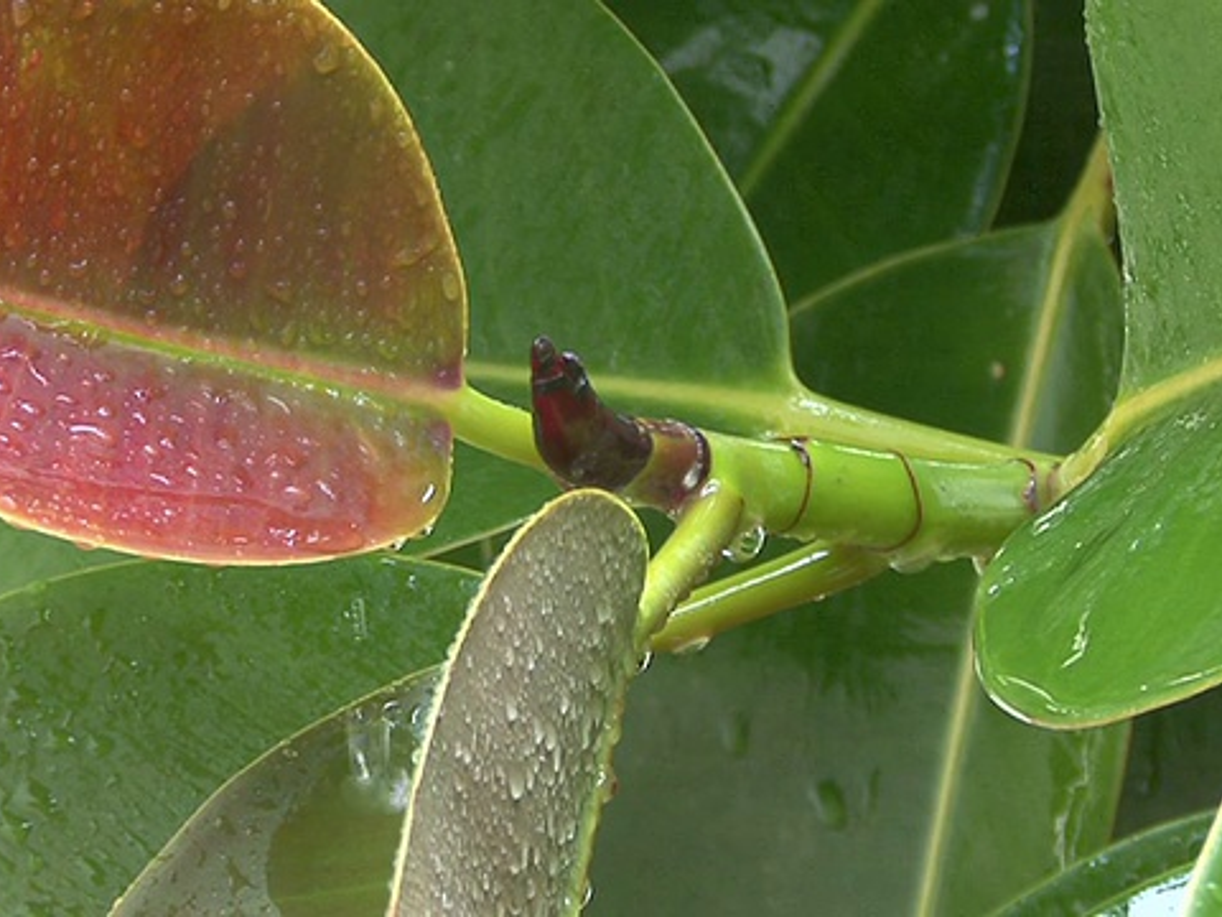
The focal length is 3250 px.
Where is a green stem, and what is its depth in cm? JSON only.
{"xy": [879, 497], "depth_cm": 49.8}
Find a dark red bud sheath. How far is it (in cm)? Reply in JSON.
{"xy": [581, 424], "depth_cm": 45.1}
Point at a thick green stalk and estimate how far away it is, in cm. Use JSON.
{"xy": [767, 592], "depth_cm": 52.5}
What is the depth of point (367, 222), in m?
0.47
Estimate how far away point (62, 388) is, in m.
0.47
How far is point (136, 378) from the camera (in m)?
0.47
